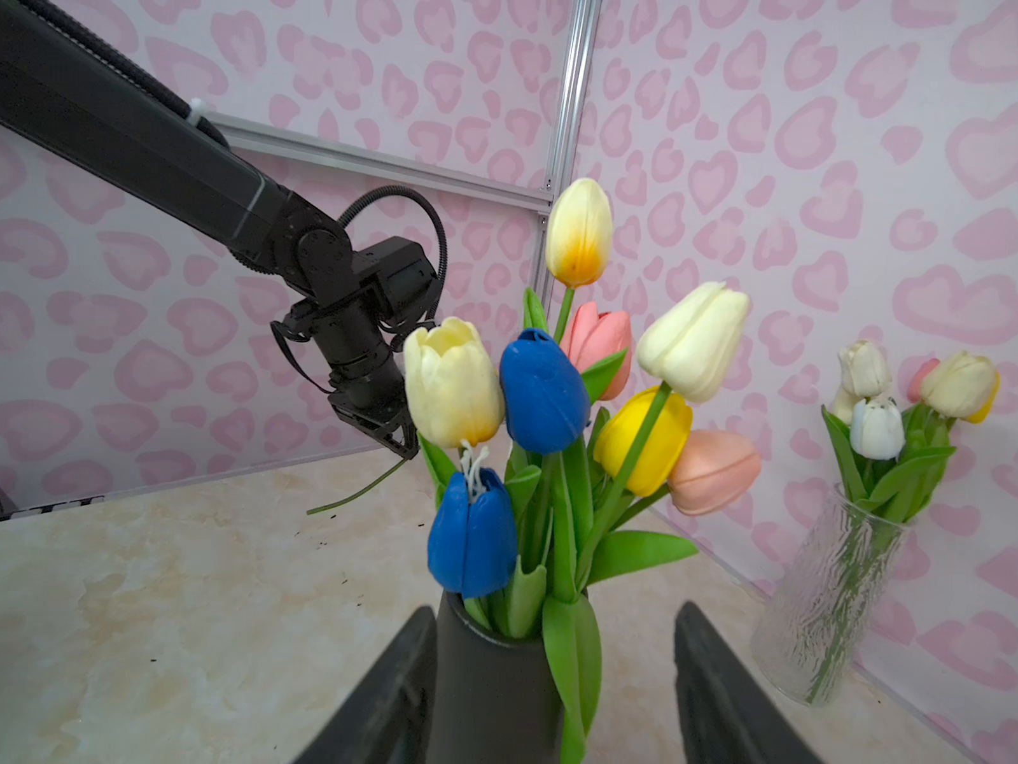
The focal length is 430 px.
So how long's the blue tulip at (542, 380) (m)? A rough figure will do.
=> approximately 0.04 m
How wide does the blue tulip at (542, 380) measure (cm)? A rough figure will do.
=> approximately 3 cm
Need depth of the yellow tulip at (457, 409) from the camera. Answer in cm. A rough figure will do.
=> approximately 15 cm
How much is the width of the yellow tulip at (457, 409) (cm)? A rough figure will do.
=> approximately 3 cm
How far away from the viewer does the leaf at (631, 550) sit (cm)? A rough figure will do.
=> approximately 19 cm
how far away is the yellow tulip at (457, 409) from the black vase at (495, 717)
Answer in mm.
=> approximately 141 mm
